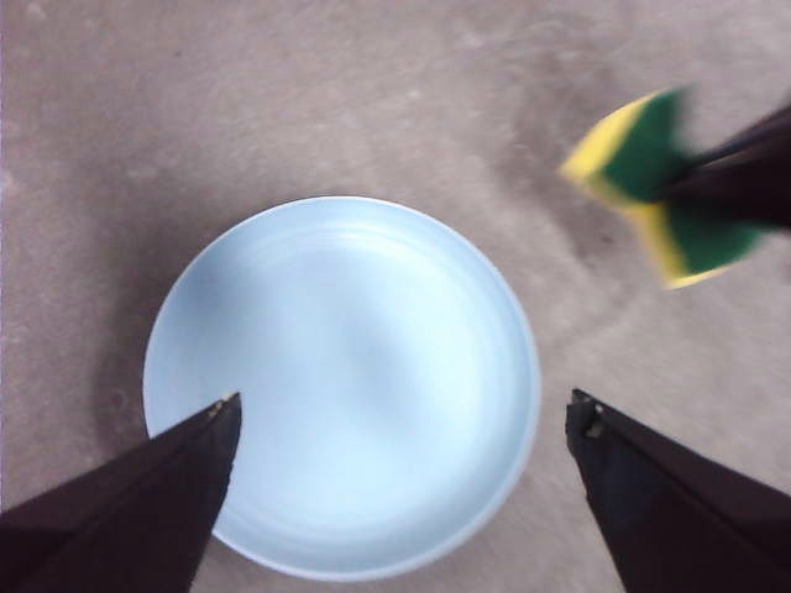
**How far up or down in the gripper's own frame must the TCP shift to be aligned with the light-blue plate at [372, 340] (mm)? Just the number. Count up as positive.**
-62

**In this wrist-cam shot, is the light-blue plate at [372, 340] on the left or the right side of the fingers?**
left

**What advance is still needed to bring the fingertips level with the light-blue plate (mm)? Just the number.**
173

